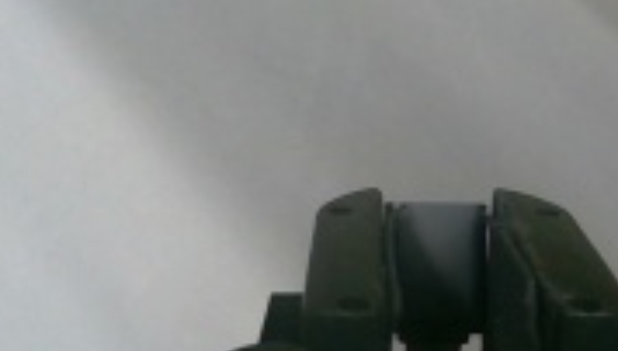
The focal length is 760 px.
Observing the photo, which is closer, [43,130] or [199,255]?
[199,255]

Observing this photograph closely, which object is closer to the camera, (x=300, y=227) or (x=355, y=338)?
(x=355, y=338)

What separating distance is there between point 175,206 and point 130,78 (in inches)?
1.74

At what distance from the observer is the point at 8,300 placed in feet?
0.65

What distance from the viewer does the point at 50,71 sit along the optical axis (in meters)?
0.23

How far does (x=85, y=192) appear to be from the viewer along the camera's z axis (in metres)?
0.21

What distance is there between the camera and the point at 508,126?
199mm

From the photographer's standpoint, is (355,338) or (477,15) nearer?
(355,338)

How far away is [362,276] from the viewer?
0.08 m

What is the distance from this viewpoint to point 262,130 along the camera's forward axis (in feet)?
0.69

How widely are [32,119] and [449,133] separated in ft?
0.38

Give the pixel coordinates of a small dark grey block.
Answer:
(442, 276)

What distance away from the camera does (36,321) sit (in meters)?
0.19

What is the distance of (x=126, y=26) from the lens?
23.2cm

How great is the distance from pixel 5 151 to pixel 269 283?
8.6 cm

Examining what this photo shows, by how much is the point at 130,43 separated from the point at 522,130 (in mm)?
116

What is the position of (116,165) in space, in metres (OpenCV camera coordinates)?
(-0.052, -0.002, 0.211)

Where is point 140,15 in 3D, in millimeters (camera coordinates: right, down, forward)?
(-49, -47, 233)
